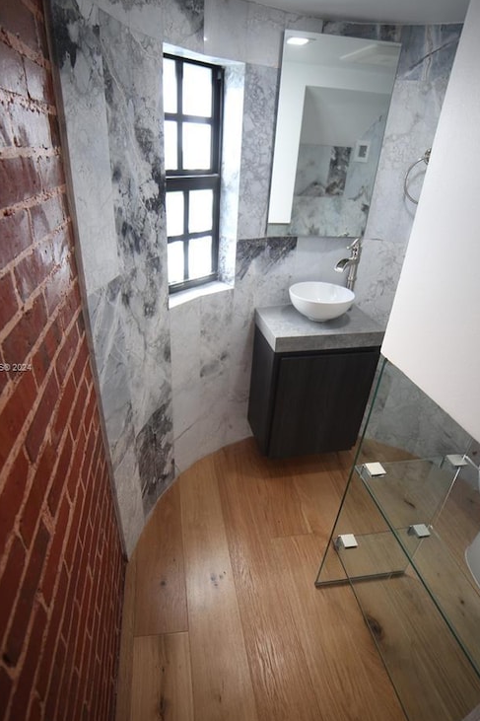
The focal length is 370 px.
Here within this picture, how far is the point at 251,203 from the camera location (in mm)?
1922

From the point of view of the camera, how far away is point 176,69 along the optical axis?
1599mm

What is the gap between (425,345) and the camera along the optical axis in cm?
83

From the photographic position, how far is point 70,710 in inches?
30.7

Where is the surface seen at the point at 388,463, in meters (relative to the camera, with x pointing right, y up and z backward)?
(0.57, -0.40, -1.44)

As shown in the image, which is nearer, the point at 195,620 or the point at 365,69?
the point at 195,620

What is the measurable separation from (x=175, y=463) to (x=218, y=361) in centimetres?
63

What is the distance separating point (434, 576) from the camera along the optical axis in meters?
1.24

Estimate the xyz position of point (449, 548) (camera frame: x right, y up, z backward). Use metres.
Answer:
(0.70, -0.64, -1.27)

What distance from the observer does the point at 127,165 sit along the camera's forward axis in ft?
4.08

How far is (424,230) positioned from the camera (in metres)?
0.82

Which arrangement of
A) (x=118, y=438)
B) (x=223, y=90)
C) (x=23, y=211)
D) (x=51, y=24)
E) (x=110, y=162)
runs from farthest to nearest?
(x=223, y=90)
(x=118, y=438)
(x=110, y=162)
(x=51, y=24)
(x=23, y=211)

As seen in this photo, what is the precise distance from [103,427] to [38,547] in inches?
23.2

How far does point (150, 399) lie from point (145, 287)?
0.51 meters

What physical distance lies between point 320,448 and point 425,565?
94 centimetres

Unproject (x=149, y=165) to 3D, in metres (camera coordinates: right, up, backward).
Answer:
(-0.35, 0.73, -1.39)

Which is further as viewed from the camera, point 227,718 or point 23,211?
point 227,718

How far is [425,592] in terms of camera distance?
1285mm

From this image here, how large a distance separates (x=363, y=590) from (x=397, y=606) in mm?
173

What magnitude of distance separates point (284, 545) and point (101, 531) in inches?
39.7

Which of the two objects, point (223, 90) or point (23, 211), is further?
point (223, 90)

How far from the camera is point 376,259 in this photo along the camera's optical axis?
7.27 ft

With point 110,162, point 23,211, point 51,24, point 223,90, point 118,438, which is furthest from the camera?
point 223,90
